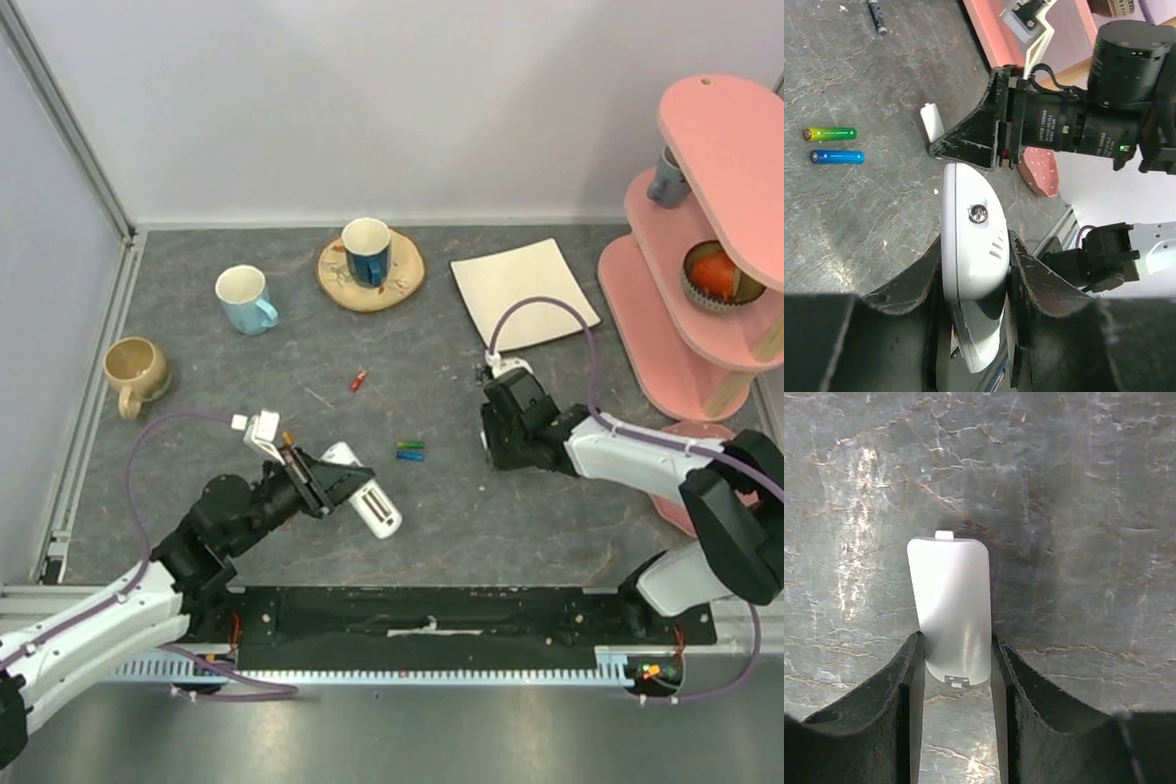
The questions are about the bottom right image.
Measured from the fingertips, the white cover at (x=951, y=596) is 2.5 cm away.
